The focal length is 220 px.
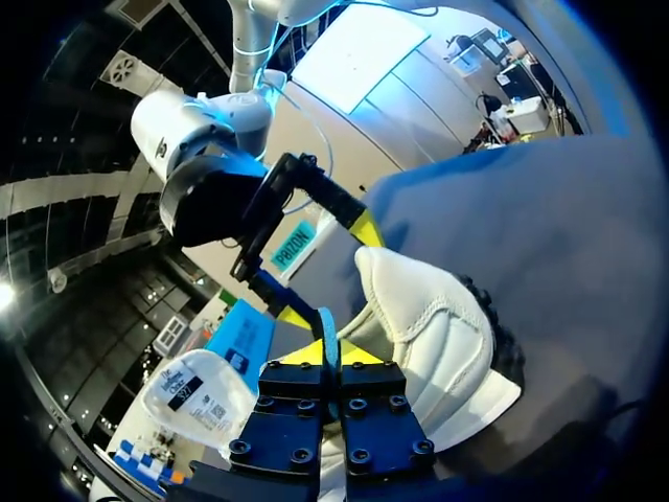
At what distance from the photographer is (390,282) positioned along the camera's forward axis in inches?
3.29

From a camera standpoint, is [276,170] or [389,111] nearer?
[276,170]

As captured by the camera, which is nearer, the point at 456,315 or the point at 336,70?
the point at 456,315

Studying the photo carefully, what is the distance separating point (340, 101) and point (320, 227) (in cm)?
111.0

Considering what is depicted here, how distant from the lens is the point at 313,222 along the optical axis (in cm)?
201.0

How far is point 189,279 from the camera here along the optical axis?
5.734m

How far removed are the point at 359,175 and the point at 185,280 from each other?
6216 mm

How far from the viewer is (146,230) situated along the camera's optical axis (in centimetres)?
489.0

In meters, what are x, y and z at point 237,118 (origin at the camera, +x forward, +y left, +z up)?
(0.241, 0.131, 0.189)

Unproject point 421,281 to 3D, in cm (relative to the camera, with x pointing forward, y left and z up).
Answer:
(8.5, -3.6, -1.1)

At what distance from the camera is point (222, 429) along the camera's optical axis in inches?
4.31

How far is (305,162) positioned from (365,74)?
1.785 meters

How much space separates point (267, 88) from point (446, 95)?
7.525 feet

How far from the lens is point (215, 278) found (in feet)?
7.835

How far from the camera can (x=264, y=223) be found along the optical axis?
0.595ft

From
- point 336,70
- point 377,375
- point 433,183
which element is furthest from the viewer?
point 336,70

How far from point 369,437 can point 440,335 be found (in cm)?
5.0

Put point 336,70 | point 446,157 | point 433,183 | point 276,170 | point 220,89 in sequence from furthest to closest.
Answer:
point 220,89 > point 446,157 > point 336,70 > point 433,183 > point 276,170

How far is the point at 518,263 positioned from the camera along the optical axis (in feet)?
0.458

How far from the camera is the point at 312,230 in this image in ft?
5.741

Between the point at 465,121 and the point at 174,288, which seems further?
the point at 174,288

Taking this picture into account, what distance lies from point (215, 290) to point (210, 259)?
4173 millimetres

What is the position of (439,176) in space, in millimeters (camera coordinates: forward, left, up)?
(398, -220, 165)
